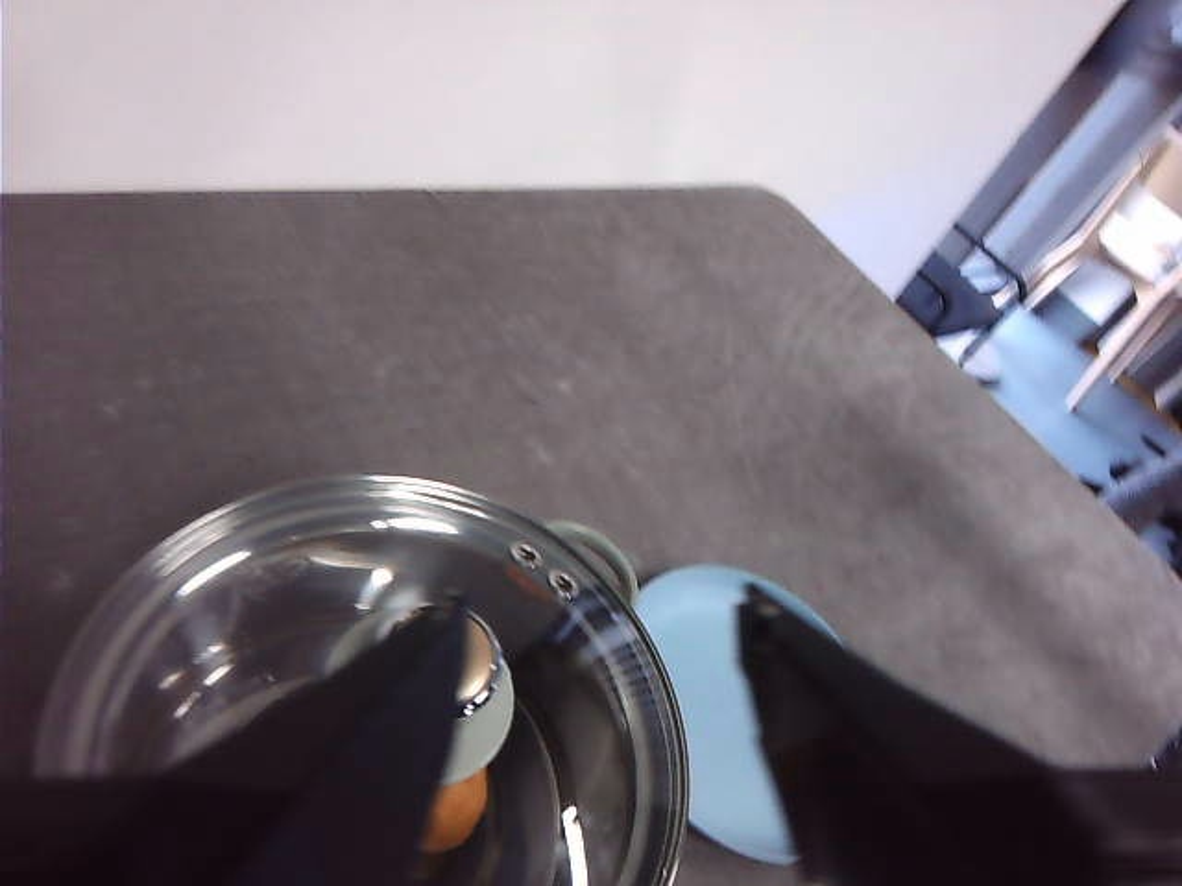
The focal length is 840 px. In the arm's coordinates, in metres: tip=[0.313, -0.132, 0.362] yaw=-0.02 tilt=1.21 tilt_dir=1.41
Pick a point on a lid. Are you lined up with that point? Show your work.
Lid: at (279, 611)
Where the gripper would land if lowered vertically: below the picture
Offset right in the picture: about -0.068 m
Offset up in the picture: about 0.153 m
Picture right, in the arm's axes = (cos(yaw), sin(yaw)) = (cos(-0.02), sin(-0.02)) = (1.000, -0.020)
Picture up, in the arm's axes = (-sin(yaw), cos(yaw)) = (0.020, 1.000)
Move = offset right * picture right + offset up * picture up = -0.068 * (1.000, -0.020) + 0.153 * (0.020, 1.000) = (-0.065, 0.154) m
Target = tip + move = (0.313, -0.132) + (-0.065, 0.154) = (0.248, 0.022) m
Distance to move = sqrt((-0.065)^2 + 0.154^2) = 0.167 m
Lined up (within 0.02 m)? 0.167 >= 0.02, so no
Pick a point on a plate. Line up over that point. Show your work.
Plate: at (711, 722)
Where the gripper would land if lowered vertically: below the picture
Offset right in the picture: about 0.199 m
Offset up in the picture: about 0.199 m
Picture right, in the arm's axes = (cos(yaw), sin(yaw)) = (cos(-0.02), sin(-0.02)) = (1.000, -0.020)
Picture up, in the arm's axes = (-sin(yaw), cos(yaw)) = (0.020, 1.000)
Move = offset right * picture right + offset up * picture up = 0.199 * (1.000, -0.020) + 0.199 * (0.020, 1.000) = (0.203, 0.195) m
Target = tip + move = (0.313, -0.132) + (0.203, 0.195) = (0.516, 0.063) m
Distance to move = sqrt(0.203^2 + 0.195^2) = 0.281 m
Lined up before moving (within 0.02 m)? 0.281 >= 0.02, so no
